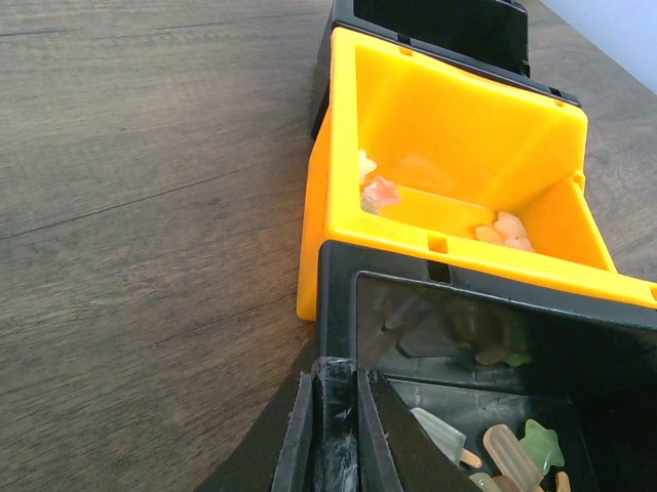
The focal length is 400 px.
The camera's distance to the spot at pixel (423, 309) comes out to 122 millimetres.
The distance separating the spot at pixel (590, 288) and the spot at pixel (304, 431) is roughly 114 millimetres.
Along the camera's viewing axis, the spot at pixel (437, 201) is 250 millimetres out.
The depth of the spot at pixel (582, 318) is 126 millimetres.
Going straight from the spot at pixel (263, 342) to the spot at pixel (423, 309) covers 79 millimetres.
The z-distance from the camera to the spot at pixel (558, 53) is 493 millimetres.
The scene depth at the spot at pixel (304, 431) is 66 millimetres.
